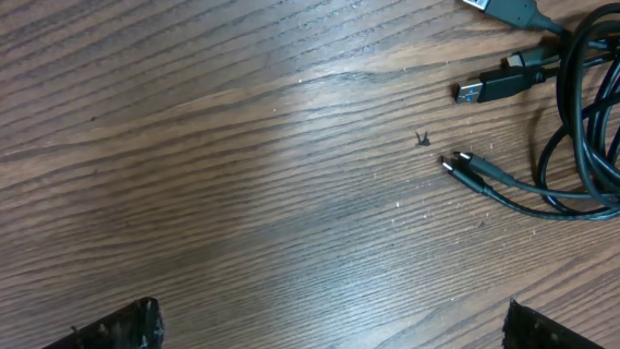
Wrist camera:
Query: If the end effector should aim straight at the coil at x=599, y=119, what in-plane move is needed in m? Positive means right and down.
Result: [0.141, -0.025]
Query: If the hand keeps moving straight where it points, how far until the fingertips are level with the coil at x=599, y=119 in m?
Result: 0.117
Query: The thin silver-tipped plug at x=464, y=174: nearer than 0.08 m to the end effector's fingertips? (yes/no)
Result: No.
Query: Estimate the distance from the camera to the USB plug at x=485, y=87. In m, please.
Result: 0.183
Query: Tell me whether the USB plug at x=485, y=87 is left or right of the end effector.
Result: right
